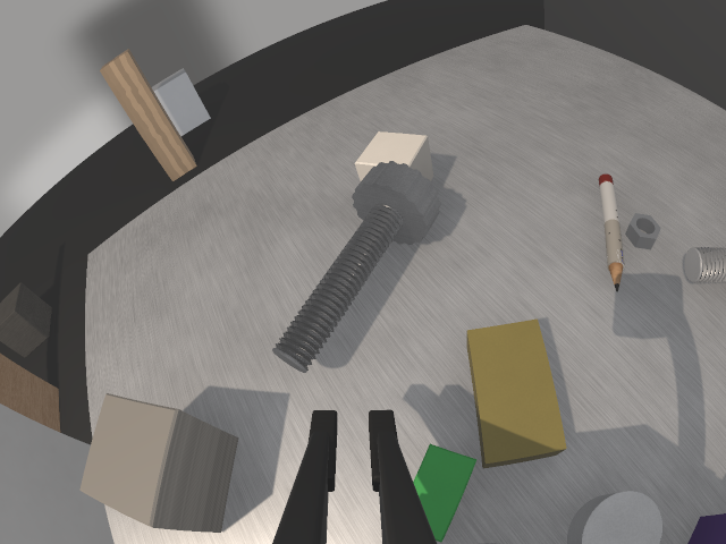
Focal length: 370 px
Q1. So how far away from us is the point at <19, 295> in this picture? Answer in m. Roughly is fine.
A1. 1.56m

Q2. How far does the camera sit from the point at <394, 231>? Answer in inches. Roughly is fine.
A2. 8in

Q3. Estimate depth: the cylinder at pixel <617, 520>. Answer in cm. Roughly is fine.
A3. 9cm

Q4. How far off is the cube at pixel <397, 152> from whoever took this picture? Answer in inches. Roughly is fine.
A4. 9in

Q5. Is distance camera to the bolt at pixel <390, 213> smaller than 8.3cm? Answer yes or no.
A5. no

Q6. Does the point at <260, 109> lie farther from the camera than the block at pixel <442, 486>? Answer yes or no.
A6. yes

